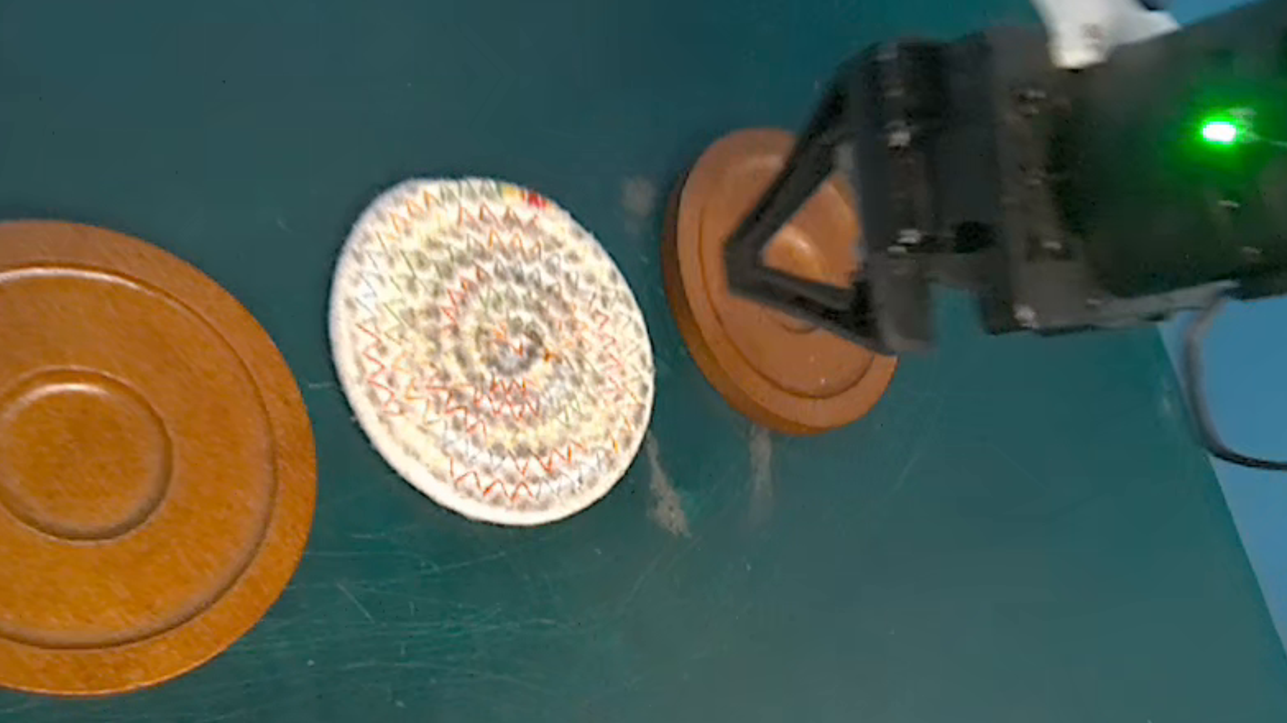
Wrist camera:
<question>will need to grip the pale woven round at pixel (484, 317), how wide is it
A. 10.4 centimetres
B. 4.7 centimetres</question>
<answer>A</answer>
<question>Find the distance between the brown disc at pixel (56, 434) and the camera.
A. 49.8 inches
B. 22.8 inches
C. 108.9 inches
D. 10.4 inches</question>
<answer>D</answer>
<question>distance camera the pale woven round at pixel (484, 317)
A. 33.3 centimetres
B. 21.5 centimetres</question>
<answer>A</answer>
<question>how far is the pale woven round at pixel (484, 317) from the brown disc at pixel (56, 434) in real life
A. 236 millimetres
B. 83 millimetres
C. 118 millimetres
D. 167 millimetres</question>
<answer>C</answer>
